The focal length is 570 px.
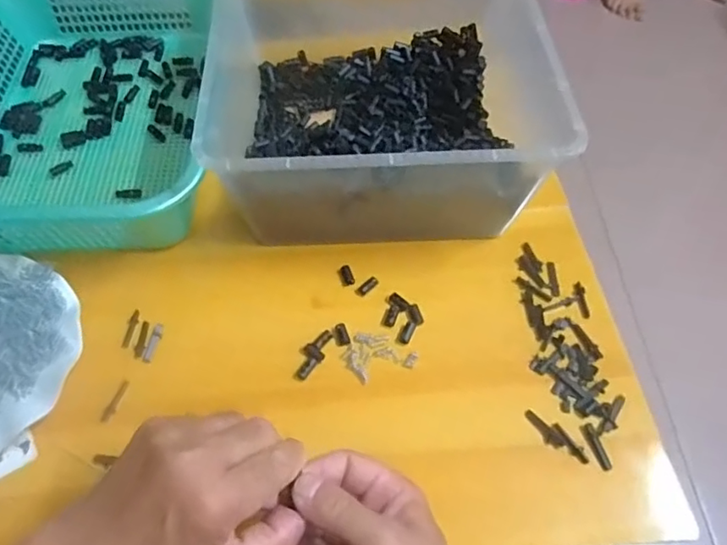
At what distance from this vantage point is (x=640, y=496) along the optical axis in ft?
1.43

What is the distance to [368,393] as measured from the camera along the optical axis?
18.65 inches

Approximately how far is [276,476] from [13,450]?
0.27 m

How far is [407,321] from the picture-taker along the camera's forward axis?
505 mm

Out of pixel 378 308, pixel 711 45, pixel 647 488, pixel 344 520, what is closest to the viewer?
pixel 344 520

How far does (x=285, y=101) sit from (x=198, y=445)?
0.45 metres

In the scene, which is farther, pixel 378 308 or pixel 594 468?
pixel 378 308

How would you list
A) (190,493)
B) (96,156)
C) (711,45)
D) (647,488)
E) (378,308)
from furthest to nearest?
(711,45) → (96,156) → (378,308) → (647,488) → (190,493)

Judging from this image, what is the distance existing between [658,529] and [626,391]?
0.10 m

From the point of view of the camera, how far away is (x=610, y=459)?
0.45 m

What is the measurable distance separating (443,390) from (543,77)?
27.4cm

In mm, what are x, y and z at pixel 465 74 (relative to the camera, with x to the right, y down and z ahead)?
(112, -219, 629)

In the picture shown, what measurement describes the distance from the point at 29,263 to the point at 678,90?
1.68 m

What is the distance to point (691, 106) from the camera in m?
1.59

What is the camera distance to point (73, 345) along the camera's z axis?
1.553ft

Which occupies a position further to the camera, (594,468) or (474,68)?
(474,68)

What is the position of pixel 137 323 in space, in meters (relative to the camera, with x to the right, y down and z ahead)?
(-0.200, 0.045, 0.499)

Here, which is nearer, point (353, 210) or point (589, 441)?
point (589, 441)

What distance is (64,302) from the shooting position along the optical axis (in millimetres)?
488

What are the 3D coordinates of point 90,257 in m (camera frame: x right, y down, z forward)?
(-0.254, -0.014, 0.521)

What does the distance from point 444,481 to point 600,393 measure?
0.482 feet

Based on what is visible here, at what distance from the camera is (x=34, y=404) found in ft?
1.49

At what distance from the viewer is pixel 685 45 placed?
153.6cm
